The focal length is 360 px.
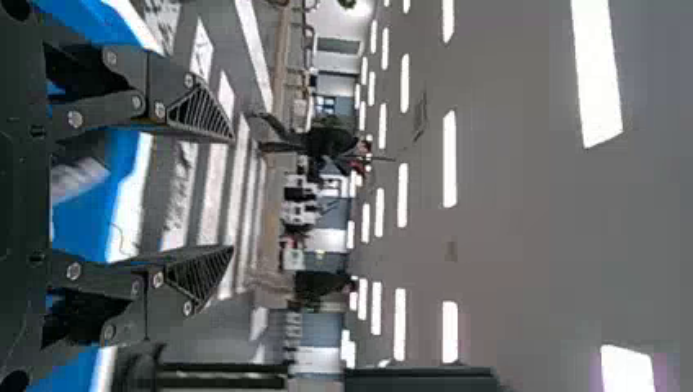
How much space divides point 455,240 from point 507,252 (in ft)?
3.541

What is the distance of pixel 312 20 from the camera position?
29.017 feet

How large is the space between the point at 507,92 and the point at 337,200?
6.712 m

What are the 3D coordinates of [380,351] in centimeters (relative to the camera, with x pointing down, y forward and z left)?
(301.1, 670.4, -62.2)

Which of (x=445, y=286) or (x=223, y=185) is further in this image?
(x=445, y=286)

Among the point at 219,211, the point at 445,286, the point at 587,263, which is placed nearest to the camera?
the point at 587,263

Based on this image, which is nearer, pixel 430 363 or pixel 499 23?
pixel 499 23

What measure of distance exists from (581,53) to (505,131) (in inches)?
37.31

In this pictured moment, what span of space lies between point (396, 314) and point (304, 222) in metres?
2.886

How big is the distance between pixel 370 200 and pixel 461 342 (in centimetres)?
499.2

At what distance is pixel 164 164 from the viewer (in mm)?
2193

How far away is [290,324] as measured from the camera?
8.937 m

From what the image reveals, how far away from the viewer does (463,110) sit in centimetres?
411.7

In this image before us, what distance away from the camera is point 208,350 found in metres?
3.241

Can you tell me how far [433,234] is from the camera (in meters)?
4.773

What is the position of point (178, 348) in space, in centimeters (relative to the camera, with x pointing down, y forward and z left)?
(112.3, 254.2, 121.8)

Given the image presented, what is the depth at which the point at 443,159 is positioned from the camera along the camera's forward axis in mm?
4602

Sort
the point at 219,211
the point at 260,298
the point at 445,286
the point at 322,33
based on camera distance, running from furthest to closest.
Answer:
the point at 322,33, the point at 260,298, the point at 445,286, the point at 219,211

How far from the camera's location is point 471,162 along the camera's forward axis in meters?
3.830

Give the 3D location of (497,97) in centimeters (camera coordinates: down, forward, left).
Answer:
(-92.4, 335.3, -143.1)

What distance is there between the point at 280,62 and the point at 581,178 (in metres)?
5.383

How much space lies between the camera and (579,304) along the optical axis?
2.186 meters

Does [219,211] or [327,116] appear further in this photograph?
[327,116]
